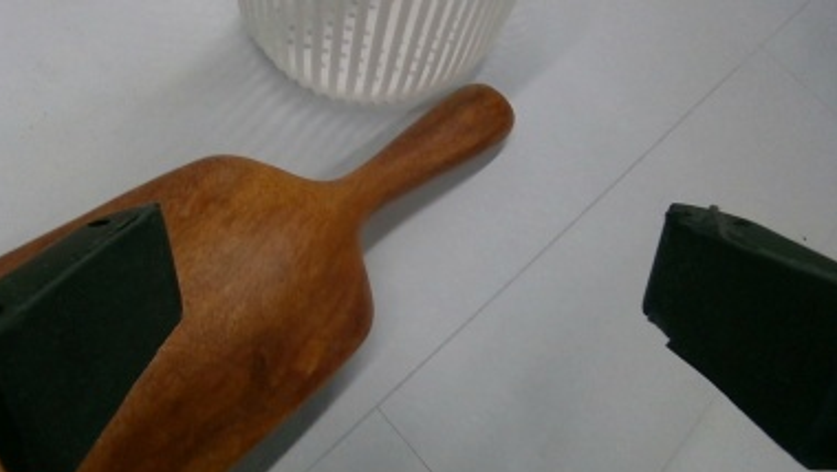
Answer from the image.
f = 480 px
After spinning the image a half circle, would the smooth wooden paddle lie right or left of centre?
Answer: right
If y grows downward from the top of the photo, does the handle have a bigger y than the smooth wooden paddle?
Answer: no
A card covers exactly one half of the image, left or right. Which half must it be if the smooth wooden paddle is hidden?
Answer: left
